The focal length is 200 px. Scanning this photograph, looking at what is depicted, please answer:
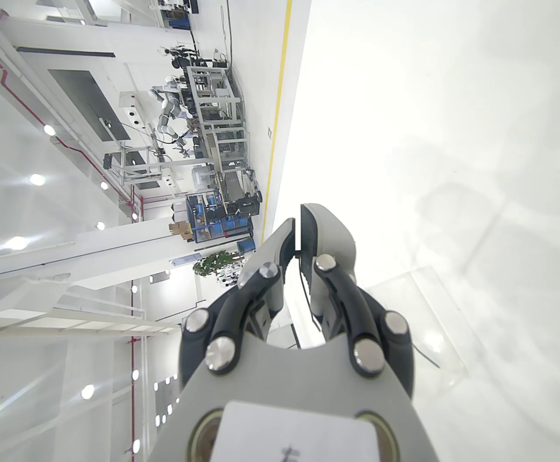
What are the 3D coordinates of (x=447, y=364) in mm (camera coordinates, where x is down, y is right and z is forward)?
(137, 139, 180)

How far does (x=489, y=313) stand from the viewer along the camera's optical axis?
14.2cm

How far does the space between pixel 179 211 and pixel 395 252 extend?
5.87 metres

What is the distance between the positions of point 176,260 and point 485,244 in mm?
6624

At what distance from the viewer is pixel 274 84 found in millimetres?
2135

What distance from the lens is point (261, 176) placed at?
372.2 cm

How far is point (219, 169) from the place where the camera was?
431.6cm

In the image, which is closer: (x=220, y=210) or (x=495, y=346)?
(x=495, y=346)

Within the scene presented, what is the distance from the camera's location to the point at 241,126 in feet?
12.82

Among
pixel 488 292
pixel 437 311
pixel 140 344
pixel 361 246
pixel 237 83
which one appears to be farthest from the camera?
pixel 140 344

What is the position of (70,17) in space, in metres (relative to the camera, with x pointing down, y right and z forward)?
(-5.413, -6.167, 5.193)

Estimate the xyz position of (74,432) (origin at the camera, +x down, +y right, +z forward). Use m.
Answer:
(4.939, -5.098, 4.343)

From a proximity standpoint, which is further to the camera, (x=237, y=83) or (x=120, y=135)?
(x=120, y=135)

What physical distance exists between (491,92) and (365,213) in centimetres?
14.7

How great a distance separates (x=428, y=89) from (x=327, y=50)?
158mm

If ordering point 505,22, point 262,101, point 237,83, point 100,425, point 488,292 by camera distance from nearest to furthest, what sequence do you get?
point 505,22 < point 488,292 < point 262,101 < point 237,83 < point 100,425

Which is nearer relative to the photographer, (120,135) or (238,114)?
(238,114)

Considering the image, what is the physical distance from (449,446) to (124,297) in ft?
29.62

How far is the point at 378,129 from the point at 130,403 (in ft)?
31.50

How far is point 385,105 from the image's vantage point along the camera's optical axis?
0.18 m

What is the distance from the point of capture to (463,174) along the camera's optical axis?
0.14m

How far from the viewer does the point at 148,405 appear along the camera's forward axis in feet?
19.43

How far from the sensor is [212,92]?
3.65 metres
